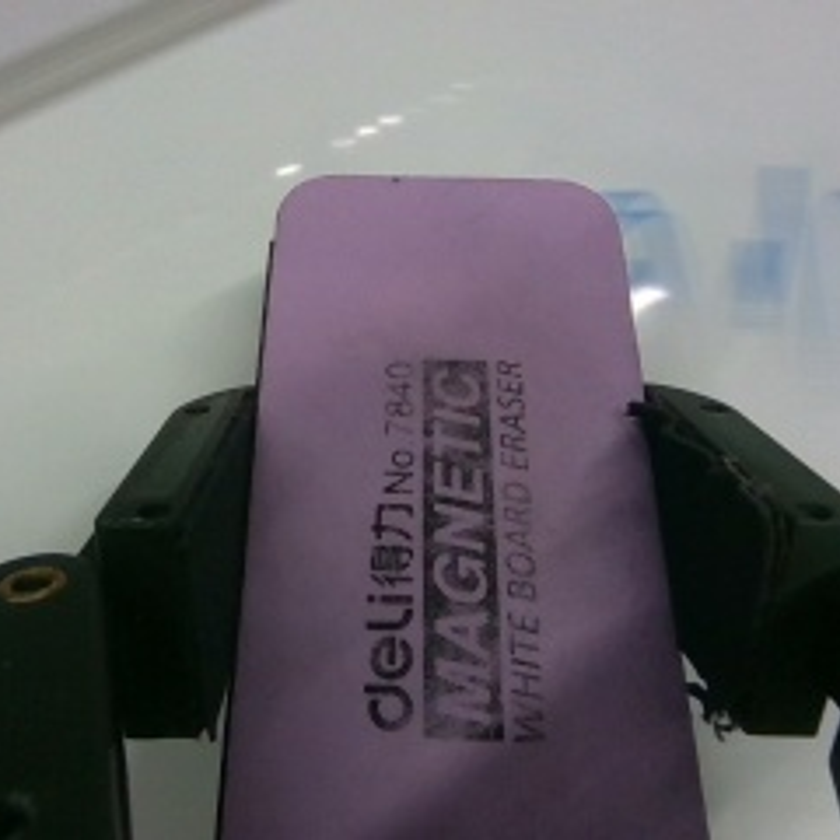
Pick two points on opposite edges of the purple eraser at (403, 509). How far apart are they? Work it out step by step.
Physical size: about 4.4 cm
Edges: (253, 509), (652, 509)
Size in the image = 652 - 253 = 399 px
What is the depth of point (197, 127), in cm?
16.0
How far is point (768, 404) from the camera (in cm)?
12.7
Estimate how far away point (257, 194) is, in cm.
15.2
